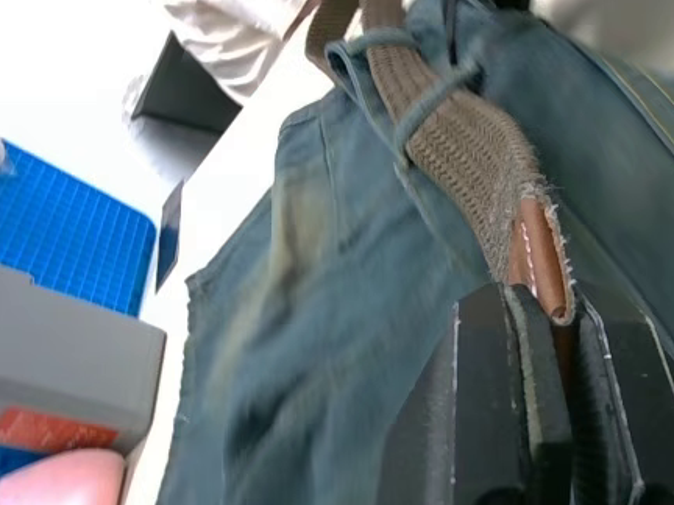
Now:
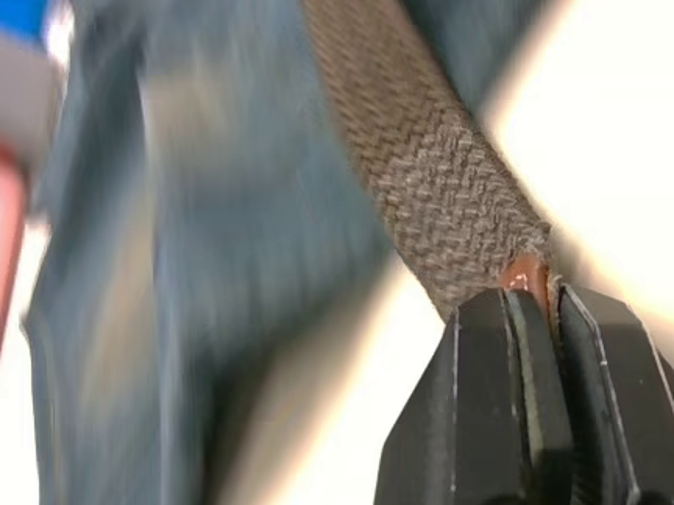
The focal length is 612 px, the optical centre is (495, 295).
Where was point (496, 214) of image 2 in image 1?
moved
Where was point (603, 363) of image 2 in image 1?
on the gripper
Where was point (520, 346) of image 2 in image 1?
on the gripper
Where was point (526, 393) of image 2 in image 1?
on the gripper
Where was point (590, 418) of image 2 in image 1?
on the gripper
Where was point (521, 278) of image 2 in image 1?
moved
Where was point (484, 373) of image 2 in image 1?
on the gripper
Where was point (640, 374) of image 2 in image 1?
on the gripper
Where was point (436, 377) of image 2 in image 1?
on the gripper
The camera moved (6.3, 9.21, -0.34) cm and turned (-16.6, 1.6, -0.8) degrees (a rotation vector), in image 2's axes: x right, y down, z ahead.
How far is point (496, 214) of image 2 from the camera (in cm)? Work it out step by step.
Same point in image 1: it moved, so can't triangulate
Estimated depth ≈ 12.2 cm
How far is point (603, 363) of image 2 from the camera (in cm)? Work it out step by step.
Same point in image 1: it moves with the camera, so can't triangulate
Estimated depth ≈ 6.8 cm
